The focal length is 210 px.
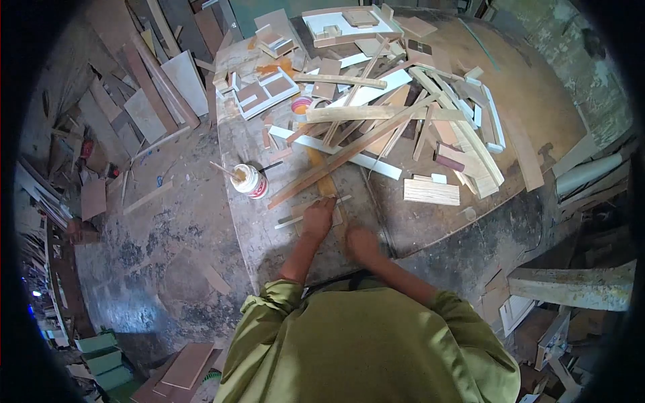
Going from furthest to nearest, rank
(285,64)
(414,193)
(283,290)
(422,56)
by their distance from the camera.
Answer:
(285,64) > (422,56) > (414,193) > (283,290)

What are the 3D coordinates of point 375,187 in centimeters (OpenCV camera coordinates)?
(12.8, -3.5, 56.3)

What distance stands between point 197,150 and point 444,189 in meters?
2.046

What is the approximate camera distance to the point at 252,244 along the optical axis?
60.6 cm

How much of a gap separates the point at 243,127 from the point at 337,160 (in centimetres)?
39.3

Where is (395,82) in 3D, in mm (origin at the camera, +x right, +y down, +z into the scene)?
(219, -392, 581)

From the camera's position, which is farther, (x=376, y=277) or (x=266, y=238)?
(x=266, y=238)

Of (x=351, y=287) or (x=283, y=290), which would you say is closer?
(x=283, y=290)

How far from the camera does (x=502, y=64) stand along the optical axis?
28.63 inches

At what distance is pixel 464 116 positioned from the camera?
58.6cm

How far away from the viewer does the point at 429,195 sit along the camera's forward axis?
552 mm

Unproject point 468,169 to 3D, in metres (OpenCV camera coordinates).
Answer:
(0.447, -0.099, 0.553)

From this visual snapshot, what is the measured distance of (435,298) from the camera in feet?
1.123

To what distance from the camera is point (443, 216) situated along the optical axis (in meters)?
0.546

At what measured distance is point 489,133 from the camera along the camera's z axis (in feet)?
1.924

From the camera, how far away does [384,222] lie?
0.562m

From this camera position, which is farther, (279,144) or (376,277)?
(279,144)

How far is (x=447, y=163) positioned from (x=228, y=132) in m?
0.773

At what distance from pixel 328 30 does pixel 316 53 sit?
158 mm

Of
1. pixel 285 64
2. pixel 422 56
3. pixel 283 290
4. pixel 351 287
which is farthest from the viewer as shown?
pixel 285 64

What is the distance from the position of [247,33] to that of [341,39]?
1434 millimetres

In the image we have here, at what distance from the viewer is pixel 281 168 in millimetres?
638

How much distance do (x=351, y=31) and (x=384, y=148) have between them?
2.051 feet
